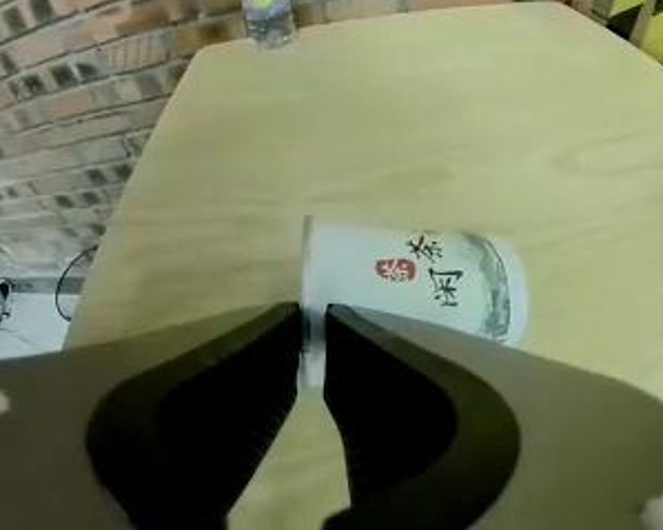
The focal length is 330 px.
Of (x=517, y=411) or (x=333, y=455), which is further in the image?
(x=333, y=455)

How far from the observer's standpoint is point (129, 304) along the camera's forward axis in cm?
18.0

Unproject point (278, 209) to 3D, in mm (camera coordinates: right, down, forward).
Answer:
(-33, -33, 204)

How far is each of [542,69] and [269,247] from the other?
294 mm

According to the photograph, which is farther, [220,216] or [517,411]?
[220,216]

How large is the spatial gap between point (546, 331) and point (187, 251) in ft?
0.640

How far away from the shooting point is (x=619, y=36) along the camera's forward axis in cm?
27.2

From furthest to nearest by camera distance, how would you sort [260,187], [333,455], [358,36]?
[358,36] > [260,187] > [333,455]

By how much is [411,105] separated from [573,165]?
12.9 cm

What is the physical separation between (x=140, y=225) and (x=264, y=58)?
0.778 feet

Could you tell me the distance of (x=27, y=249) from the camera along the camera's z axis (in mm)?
766

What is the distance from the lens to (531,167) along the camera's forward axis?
195mm

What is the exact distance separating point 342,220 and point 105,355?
14.3 centimetres

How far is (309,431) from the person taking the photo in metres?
0.144

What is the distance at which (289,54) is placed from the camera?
12.40 inches

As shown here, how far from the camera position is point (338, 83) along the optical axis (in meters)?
0.271

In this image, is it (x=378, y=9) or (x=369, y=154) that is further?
(x=378, y=9)

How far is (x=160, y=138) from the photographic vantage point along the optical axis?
0.850 feet

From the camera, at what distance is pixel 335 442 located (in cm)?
14.1

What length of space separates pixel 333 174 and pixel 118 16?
0.392 meters

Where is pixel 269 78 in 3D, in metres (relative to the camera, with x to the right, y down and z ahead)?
(-0.063, -0.182, 0.290)

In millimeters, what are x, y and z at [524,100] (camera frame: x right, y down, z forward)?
(161, -123, 227)

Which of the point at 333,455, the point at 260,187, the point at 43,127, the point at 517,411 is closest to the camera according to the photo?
the point at 517,411
